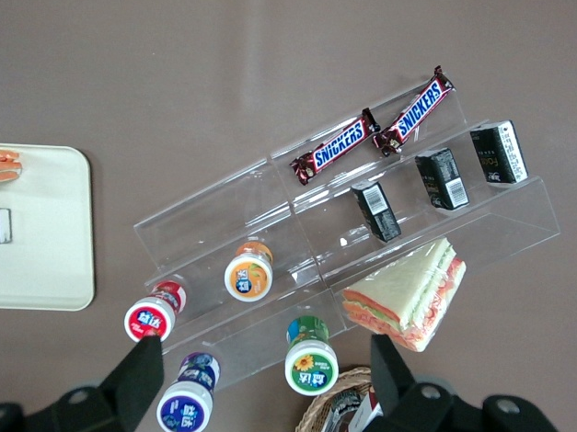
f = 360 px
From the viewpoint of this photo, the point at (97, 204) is 565 mm away.
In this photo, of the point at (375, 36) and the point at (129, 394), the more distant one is the point at (375, 36).
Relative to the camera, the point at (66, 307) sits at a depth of 585 mm.
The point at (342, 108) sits 543 mm from the camera.
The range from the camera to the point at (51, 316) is 590 mm.
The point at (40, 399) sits 610 mm from the camera.
